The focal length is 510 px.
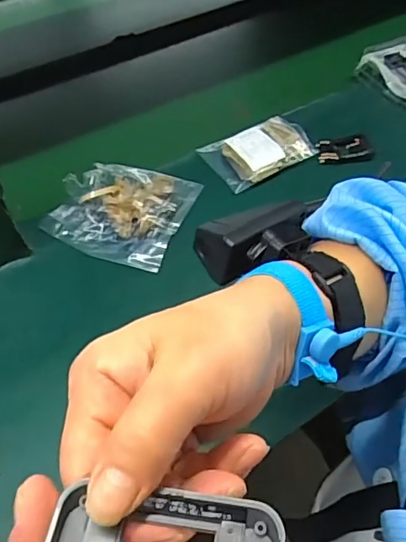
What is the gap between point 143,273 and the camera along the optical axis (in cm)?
53.3

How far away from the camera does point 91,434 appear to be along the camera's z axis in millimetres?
186

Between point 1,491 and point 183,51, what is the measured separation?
717 millimetres

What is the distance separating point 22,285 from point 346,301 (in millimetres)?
379

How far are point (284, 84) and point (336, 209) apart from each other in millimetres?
558

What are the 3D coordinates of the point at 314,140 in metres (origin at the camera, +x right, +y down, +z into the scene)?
(0.147, -0.171, 0.658)

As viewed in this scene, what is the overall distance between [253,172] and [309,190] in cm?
7.3

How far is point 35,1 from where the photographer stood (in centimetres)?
102.5

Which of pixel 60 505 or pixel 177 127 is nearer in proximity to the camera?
pixel 60 505

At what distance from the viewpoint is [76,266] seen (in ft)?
1.788

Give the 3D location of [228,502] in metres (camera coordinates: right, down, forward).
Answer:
(0.009, 0.077, 0.168)

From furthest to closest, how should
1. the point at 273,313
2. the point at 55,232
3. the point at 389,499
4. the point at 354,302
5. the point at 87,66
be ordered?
1. the point at 87,66
2. the point at 55,232
3. the point at 389,499
4. the point at 354,302
5. the point at 273,313

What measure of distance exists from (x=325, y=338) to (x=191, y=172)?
0.420 meters

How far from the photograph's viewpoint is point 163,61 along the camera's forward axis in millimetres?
842

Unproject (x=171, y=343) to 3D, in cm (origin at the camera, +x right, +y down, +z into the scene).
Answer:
(-1.2, 2.7, 19.0)

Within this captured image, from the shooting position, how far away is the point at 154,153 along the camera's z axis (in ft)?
2.500

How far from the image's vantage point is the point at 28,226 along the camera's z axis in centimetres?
56.3

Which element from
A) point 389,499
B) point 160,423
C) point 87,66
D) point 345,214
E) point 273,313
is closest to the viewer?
point 160,423

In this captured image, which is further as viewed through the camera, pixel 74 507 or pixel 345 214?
pixel 345 214

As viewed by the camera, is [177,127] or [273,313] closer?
[273,313]

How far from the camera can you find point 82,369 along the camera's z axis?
0.652 feet

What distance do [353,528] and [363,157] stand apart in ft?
1.414

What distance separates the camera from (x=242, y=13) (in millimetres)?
941
